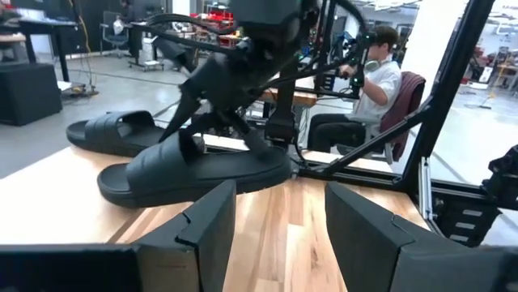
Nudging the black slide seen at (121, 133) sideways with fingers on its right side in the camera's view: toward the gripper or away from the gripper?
away from the gripper

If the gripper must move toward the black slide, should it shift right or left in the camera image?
left

